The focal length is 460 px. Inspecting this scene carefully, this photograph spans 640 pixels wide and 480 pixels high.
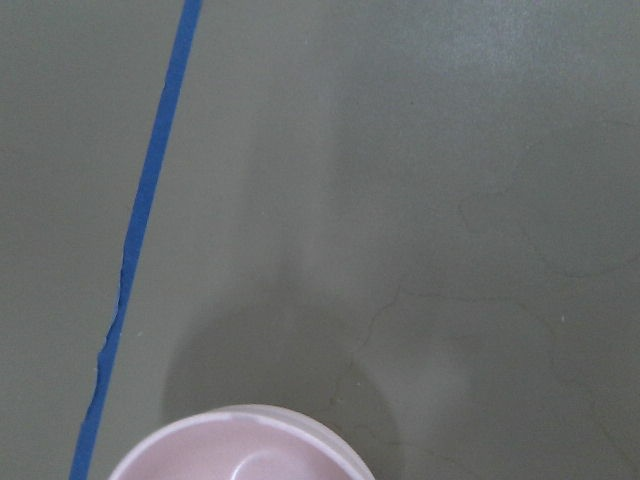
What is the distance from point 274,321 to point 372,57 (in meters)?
0.137

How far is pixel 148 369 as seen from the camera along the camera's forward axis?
23.9cm

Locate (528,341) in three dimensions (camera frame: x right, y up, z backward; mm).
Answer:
(93, -46, -206)

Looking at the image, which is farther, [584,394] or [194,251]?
[194,251]

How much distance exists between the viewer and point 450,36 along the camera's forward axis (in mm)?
216

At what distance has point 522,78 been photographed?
0.210 metres

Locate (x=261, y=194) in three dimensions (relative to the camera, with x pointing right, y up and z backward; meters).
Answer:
(-0.029, 0.022, -0.231)

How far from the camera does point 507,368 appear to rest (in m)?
0.208

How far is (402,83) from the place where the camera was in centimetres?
22.0

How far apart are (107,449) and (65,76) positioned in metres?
0.202

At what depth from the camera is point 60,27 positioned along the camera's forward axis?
254mm

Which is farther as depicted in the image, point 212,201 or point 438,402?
point 212,201

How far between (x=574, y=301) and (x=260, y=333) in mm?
145

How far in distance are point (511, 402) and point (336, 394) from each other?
7.9 centimetres

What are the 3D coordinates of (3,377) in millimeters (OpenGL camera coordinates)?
(-176, -77, -254)

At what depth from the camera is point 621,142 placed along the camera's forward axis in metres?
0.202

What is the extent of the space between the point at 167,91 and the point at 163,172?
0.140ft

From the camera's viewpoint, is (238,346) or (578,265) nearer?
(578,265)

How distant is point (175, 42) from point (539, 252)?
0.208m

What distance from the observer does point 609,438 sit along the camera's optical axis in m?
0.199

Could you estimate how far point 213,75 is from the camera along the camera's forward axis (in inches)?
9.32
